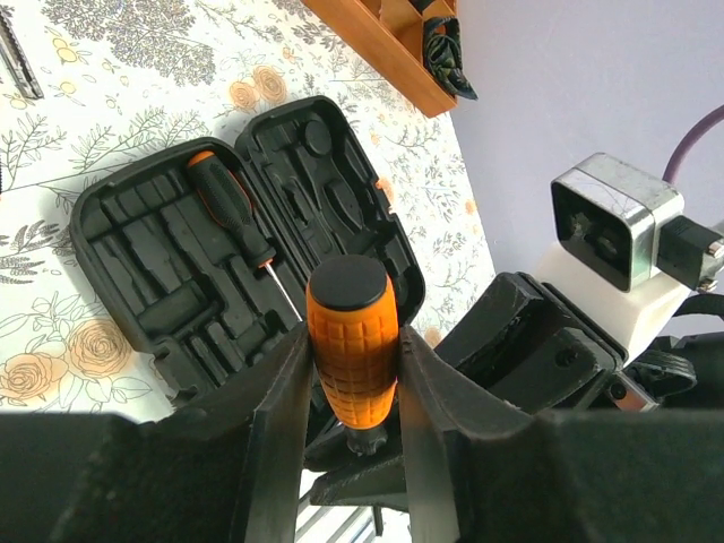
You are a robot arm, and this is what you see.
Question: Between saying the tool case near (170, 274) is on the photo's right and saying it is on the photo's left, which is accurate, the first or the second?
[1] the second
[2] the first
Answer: [1] the second

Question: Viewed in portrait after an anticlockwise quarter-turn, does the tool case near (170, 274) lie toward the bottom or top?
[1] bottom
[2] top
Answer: [1] bottom

